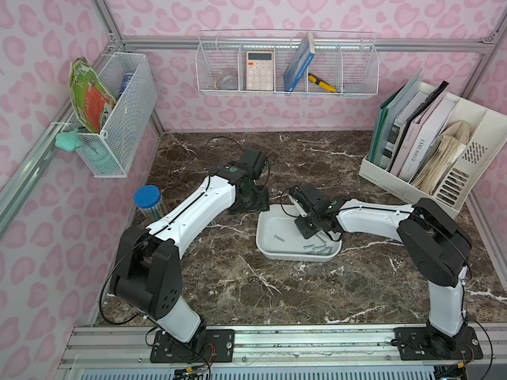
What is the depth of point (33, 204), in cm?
68.3
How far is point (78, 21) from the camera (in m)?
0.80
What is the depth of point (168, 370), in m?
0.72
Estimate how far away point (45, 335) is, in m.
0.70
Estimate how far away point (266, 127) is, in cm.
126.8
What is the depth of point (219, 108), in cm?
120.6
